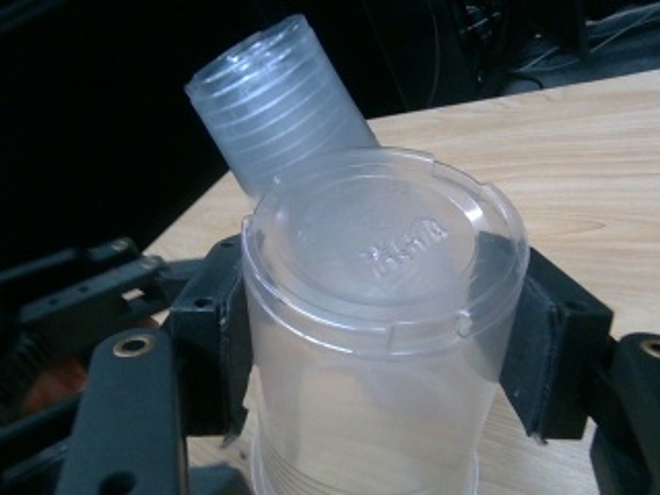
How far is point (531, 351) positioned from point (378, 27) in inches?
63.24

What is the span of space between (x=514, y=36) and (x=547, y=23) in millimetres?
124

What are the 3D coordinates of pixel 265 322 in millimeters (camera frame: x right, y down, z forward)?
(-11, 13, 75)

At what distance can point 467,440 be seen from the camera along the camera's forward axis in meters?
0.087

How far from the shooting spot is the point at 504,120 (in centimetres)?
41.1

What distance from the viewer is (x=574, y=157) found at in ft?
1.074

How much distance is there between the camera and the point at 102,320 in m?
0.148

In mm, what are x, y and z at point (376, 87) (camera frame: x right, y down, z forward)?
(168, -583, 1636)

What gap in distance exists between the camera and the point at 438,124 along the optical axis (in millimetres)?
466

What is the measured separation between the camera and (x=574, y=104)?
37.8cm

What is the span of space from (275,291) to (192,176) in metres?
1.156

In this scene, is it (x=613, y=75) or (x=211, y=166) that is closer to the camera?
(x=211, y=166)

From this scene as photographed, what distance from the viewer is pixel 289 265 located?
0.247 ft

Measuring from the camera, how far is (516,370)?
85mm

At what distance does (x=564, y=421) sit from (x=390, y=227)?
45mm

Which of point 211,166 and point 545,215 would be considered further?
point 211,166

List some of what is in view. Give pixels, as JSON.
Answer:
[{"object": "clear cup", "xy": [382, 310]}]

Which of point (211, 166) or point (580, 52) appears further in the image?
point (580, 52)
